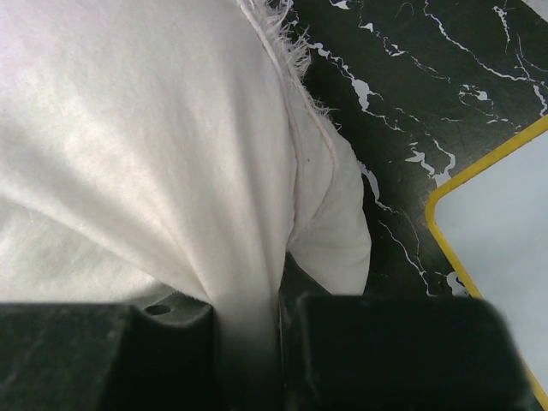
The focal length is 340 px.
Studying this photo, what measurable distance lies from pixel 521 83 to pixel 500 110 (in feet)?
0.064

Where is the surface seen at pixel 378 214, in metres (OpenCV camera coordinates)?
(0.080, 0.004, 0.258)

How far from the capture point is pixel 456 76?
23.5cm

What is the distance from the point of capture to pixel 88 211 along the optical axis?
110 mm

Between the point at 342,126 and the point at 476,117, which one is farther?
the point at 342,126

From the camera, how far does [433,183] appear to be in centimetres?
23.9

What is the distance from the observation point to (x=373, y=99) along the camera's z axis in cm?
26.5

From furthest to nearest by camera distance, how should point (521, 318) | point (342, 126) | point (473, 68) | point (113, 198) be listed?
point (342, 126), point (473, 68), point (521, 318), point (113, 198)

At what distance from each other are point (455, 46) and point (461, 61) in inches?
0.47

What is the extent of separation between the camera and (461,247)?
222mm

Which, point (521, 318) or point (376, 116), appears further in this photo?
point (376, 116)

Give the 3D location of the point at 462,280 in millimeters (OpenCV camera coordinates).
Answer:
(124, 47, 221)

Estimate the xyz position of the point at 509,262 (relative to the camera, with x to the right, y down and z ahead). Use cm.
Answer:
(14.6, 3.3, 20.6)

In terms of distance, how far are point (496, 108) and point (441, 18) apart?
3.10 inches

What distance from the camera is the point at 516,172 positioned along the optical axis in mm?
207

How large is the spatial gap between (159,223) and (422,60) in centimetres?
23.3

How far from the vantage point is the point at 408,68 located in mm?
252

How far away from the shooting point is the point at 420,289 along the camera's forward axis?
241mm

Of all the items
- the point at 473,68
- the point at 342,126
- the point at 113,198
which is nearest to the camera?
the point at 113,198

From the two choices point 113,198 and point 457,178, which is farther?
point 457,178

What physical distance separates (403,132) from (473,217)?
3.10 inches

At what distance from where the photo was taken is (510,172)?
0.209 metres

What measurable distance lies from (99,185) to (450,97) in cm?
23.3
